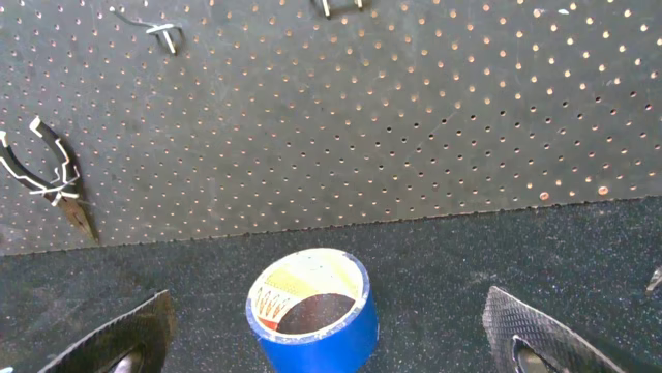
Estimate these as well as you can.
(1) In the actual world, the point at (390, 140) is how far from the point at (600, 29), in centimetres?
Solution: I'd say 18.5 cm.
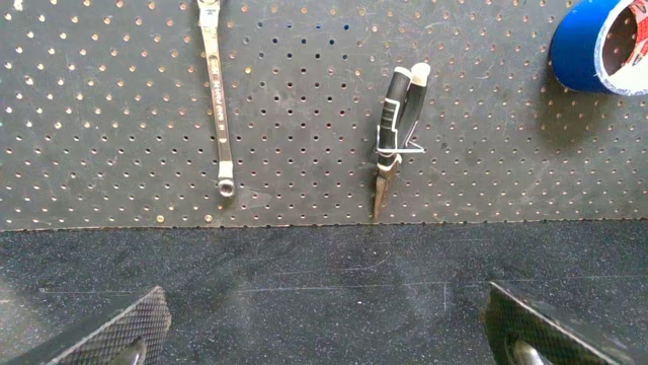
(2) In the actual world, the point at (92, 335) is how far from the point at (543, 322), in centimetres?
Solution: I'd say 9.8 cm.
